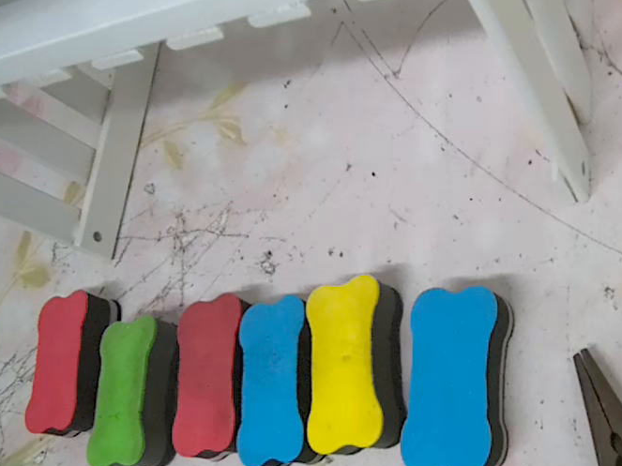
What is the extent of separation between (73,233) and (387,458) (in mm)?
231

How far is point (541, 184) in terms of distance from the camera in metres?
0.266

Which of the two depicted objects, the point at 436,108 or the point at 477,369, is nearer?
the point at 477,369

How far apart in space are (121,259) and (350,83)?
0.169 meters

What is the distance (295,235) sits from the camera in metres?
0.344

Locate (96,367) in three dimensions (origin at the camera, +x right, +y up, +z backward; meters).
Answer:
(-0.108, -0.070, -0.380)

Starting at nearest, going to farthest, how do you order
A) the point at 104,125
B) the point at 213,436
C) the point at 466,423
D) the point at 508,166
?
the point at 466,423 < the point at 508,166 < the point at 213,436 < the point at 104,125

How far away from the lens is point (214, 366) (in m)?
0.319

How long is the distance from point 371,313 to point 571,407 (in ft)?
0.304

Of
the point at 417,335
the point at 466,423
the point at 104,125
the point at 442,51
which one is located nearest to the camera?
the point at 466,423

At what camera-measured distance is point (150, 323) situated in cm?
35.4

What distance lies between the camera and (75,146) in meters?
0.422

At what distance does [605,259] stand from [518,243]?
4.0 cm

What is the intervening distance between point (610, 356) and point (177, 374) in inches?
8.87

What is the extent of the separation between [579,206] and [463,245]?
0.055 meters

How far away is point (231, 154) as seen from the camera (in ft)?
1.298

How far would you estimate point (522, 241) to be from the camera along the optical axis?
0.262 m

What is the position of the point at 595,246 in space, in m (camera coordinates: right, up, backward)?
(0.116, -0.003, -0.241)

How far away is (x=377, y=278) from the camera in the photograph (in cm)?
30.3

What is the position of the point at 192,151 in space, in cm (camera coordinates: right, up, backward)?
(-6.2, 4.2, -41.7)

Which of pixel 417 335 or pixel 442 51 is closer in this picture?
pixel 417 335

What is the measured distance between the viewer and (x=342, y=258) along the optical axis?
320 mm

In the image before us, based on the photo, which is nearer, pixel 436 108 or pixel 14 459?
pixel 436 108
